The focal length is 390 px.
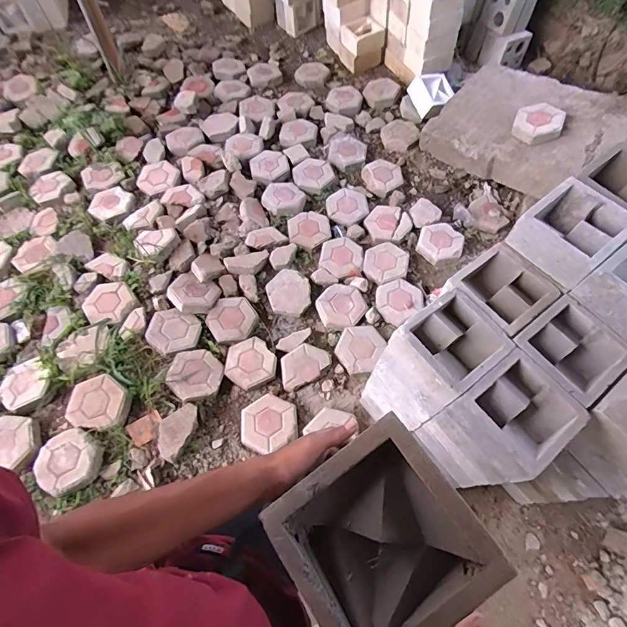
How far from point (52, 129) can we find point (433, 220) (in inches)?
79.26

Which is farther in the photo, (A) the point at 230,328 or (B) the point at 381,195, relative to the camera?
(B) the point at 381,195

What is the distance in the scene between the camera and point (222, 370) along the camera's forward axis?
152.7cm

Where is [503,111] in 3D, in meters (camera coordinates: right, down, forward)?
(0.943, -1.005, 1.928)

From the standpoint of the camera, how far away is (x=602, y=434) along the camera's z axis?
828 millimetres

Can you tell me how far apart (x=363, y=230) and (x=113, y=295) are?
1.15 metres

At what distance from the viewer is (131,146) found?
205.2 centimetres

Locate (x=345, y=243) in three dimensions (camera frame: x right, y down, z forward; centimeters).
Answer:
(15.1, -33.2, 182.9)

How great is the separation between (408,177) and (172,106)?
1.41 meters

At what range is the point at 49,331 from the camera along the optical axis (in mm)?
1533

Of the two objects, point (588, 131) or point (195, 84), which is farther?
point (195, 84)

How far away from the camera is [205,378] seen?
1.48m

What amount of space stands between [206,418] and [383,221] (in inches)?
47.19

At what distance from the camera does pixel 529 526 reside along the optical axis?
4.402 ft

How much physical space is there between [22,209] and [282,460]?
2.04m

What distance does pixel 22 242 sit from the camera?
1.69 meters

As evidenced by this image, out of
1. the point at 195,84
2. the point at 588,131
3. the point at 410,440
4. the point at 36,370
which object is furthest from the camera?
the point at 195,84

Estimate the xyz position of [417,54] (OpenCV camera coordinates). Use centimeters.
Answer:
(60.7, -151.2, 226.2)

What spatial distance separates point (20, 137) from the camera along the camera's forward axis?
1951 millimetres

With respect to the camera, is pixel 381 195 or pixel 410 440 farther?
pixel 381 195

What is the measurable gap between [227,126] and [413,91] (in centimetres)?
109.3

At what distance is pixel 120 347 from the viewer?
147.2 cm

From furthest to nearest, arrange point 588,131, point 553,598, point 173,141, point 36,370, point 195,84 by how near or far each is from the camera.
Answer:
point 195,84 > point 173,141 > point 588,131 > point 36,370 > point 553,598
